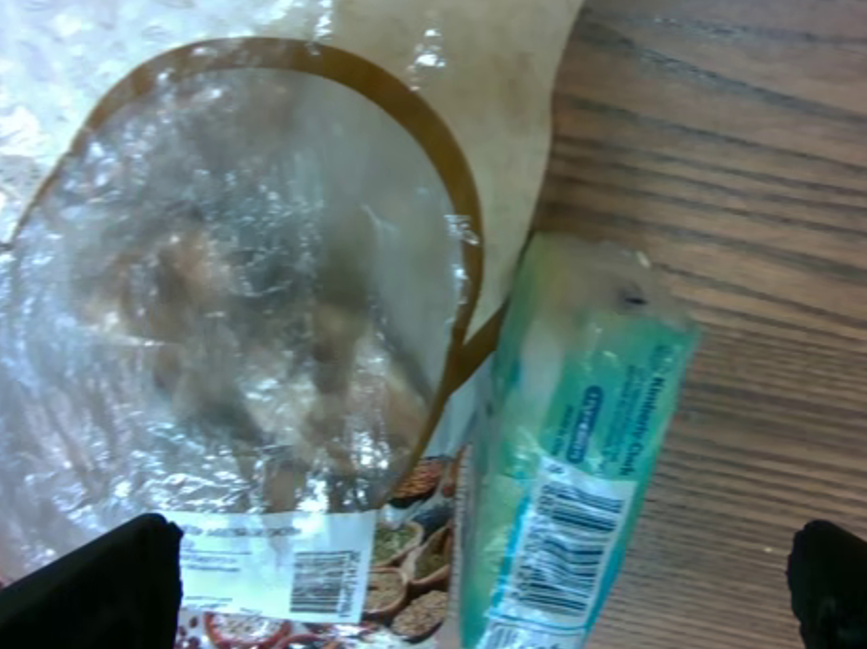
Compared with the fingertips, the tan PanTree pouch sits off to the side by 5.0 centimeters left.
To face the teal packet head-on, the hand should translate 1.5 centimeters right and 3.2 centimeters up.
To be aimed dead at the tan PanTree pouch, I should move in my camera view up.
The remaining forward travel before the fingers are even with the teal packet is 1.0 centimeters.
